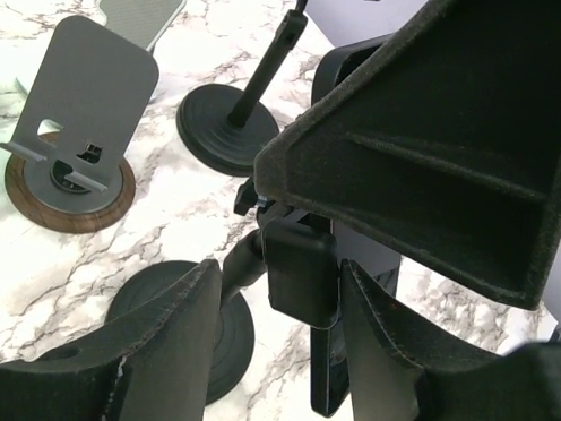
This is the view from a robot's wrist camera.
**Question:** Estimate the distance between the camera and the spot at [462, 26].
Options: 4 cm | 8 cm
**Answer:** 8 cm

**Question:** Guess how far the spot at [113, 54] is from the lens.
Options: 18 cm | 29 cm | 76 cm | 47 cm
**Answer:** 29 cm

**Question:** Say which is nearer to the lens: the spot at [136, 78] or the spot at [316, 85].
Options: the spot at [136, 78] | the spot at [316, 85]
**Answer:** the spot at [316, 85]

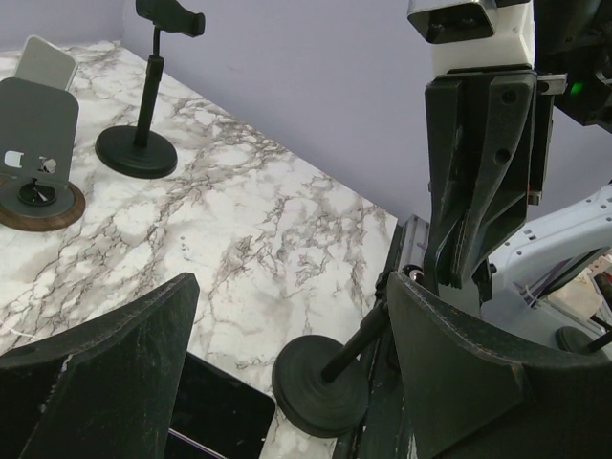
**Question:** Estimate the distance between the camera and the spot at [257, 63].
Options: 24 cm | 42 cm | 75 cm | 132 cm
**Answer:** 75 cm

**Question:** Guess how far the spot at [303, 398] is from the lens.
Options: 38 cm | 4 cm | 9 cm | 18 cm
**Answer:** 38 cm

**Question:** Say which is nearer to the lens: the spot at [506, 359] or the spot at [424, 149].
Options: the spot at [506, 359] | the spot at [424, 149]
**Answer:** the spot at [506, 359]

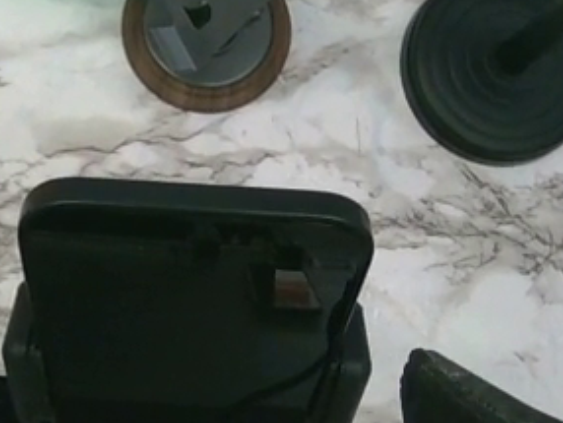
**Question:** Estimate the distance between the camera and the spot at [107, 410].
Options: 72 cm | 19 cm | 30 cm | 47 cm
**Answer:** 19 cm

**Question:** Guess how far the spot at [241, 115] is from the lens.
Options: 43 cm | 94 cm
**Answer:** 43 cm

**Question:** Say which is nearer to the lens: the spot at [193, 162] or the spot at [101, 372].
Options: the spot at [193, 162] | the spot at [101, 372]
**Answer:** the spot at [101, 372]

